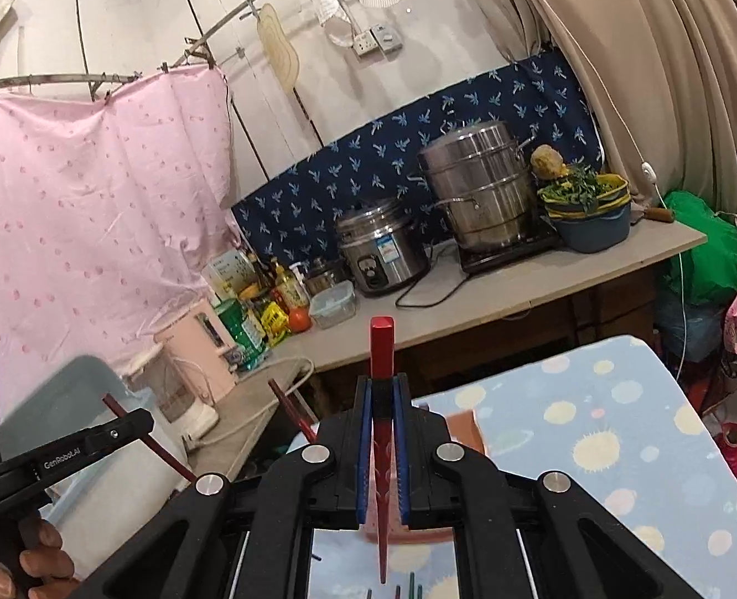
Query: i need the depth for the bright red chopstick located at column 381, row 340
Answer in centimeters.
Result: About 10.4 centimeters
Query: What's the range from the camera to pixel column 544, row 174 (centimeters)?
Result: About 84.1 centimeters
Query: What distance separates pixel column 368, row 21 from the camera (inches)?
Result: About 40.4 inches
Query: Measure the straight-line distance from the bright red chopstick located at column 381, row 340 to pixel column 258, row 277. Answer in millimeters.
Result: About 1384 millimeters
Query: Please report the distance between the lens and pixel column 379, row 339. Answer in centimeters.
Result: About 10.5 centimeters
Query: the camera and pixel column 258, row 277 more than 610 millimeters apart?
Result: Yes
